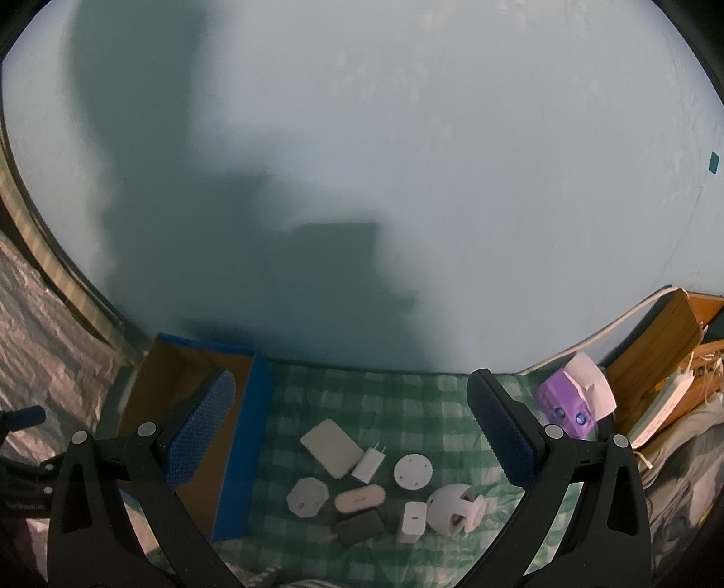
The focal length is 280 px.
Operator: Give me the depth of point column 268, row 172. Give it in cm. Roughly is fine. Digits only.
Robot: 21
Operator: Tell me the distance between the camera and the small white charger block near column 413, row 520. Give it in cm. Roughly is fine. Digits only.
Robot: 26
Operator: Give a pixel on a white plug adapter, and its distance along the optical axis in cm.
Robot: column 369, row 464, 33 centimetres
Operator: Who's farther from the camera here, point column 338, row 213 or the round white disc near column 413, row 471?
Robot: round white disc near column 413, row 471
Operator: Which would the camera see as farther away: point column 226, row 359 or point column 295, row 106?
Robot: point column 226, row 359
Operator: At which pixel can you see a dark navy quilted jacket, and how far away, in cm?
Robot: not in frame
